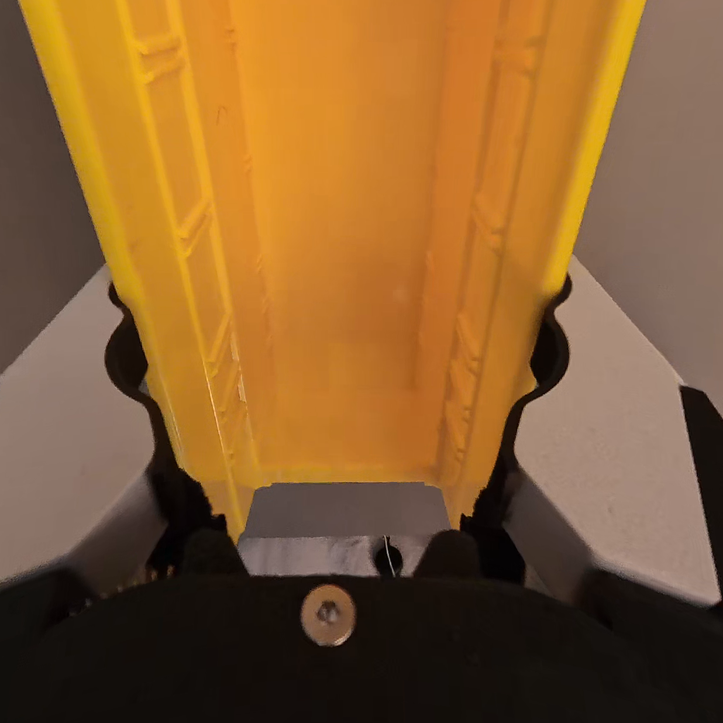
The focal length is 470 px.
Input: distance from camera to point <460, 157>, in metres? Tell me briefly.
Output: The depth of point <460, 157> is 0.160 metres.
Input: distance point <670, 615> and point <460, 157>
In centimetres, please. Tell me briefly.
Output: Measured in 3D, the distance from point <670, 615> to point <460, 157> is 14.3 centimetres.
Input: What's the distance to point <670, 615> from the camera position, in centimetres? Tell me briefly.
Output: Relative to the camera, point <670, 615> sits at a depth of 6.1 centimetres.
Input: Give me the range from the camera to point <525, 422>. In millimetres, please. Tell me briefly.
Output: The estimated depth of point <525, 422> from the camera is 80 millimetres.
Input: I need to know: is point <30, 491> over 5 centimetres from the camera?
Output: Yes
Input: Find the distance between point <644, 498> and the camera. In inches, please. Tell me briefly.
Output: Measured from the camera, point <644, 498> is 2.8 inches away.
